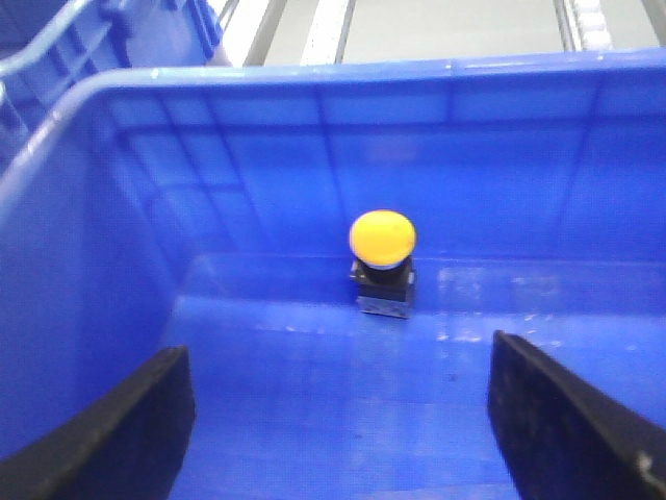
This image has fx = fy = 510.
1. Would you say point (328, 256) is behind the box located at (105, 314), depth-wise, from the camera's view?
Yep
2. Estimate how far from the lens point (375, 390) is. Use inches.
12.9 inches
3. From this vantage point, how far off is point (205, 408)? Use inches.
13.2 inches
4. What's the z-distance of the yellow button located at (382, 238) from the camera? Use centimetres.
30.1 centimetres
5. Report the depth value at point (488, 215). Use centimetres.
32.9 centimetres
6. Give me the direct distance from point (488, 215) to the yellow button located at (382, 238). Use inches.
3.1 inches
